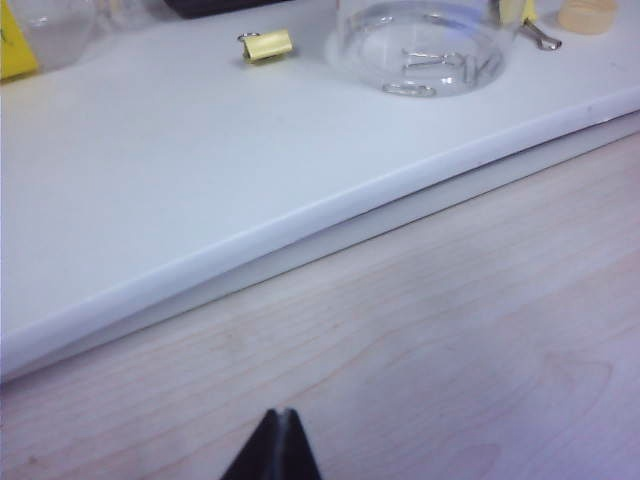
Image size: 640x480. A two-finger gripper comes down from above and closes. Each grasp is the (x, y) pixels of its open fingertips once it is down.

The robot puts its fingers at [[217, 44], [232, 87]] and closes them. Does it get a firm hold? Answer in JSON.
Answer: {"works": false, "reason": "misses"}

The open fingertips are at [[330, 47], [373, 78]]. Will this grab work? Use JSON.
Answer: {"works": false, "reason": "misses"}

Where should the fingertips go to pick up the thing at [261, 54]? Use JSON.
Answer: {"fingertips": [[217, 64], [317, 45]]}

